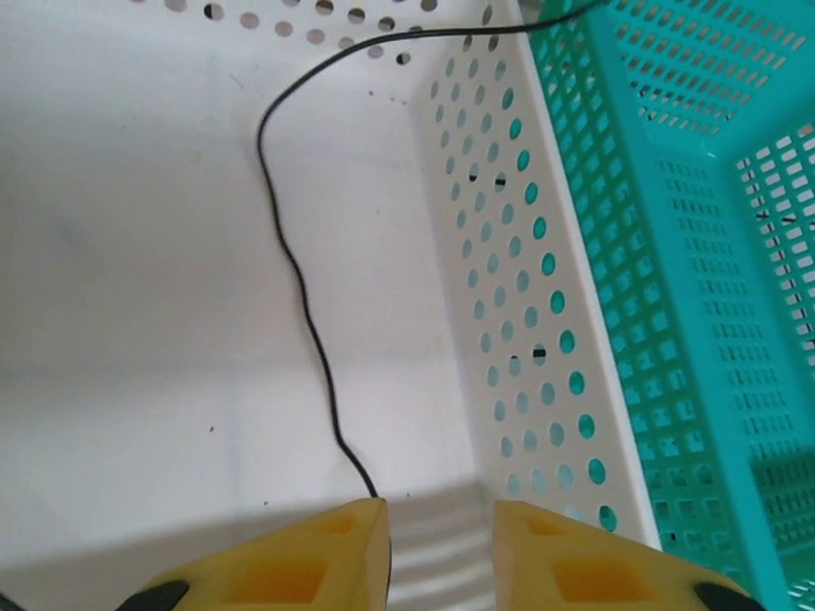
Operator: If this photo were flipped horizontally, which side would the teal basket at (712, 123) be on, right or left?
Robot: left
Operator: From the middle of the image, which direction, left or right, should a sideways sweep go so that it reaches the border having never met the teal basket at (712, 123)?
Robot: left
